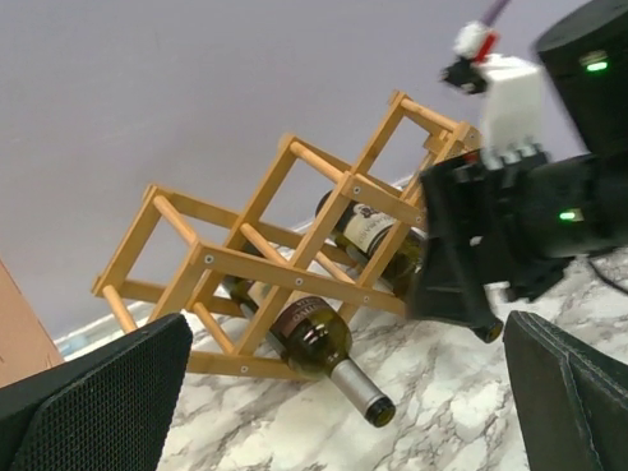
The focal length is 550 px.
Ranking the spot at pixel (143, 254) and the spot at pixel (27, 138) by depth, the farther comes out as the spot at pixel (143, 254).
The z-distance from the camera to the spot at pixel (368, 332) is 680mm.
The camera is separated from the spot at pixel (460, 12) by 846mm.
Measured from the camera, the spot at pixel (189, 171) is 732mm away.
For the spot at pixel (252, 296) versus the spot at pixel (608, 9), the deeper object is the spot at pixel (252, 296).
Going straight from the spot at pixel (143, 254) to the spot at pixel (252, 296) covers 209mm.
